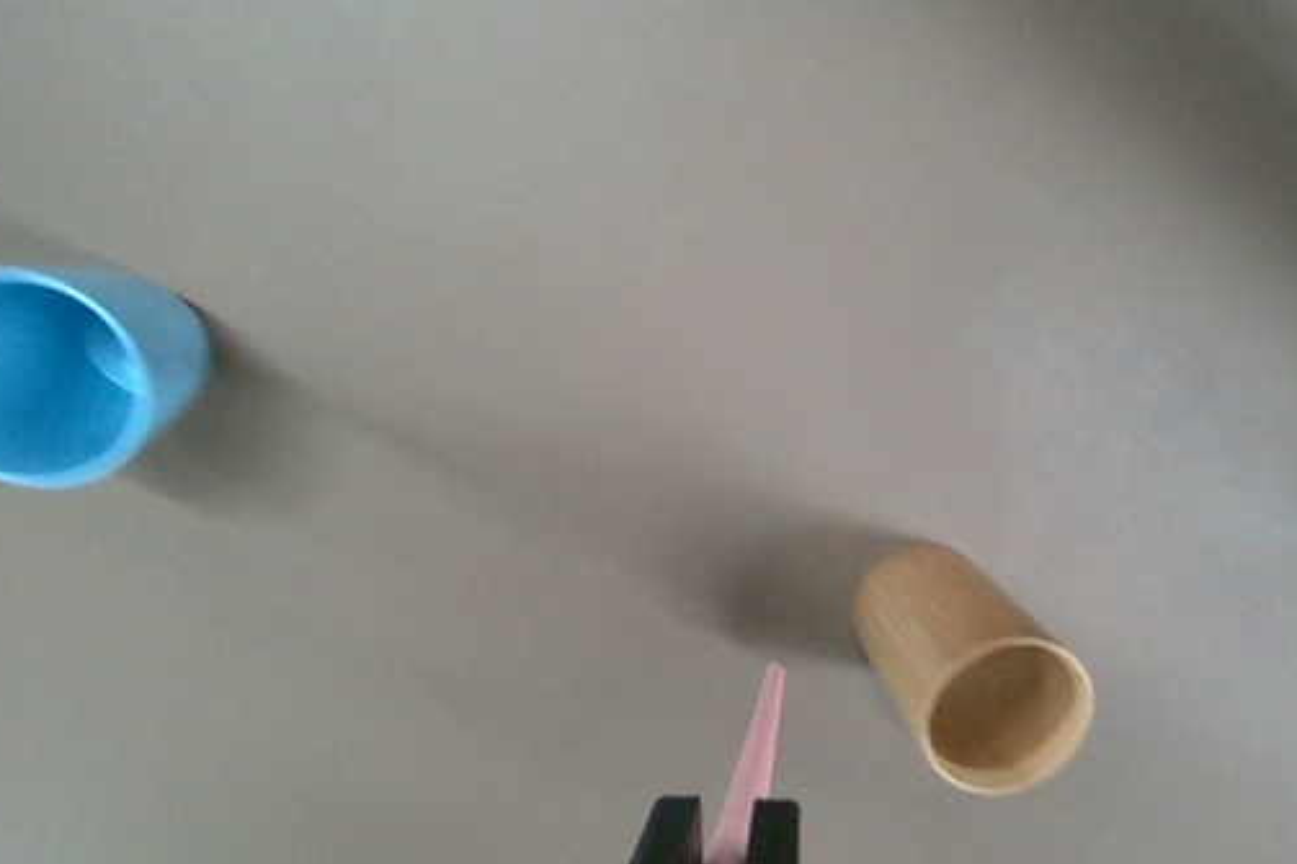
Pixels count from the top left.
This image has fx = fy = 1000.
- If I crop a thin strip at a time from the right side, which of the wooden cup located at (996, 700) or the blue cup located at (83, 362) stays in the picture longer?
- the blue cup
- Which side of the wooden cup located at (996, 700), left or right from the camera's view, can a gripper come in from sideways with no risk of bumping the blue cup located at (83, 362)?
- right
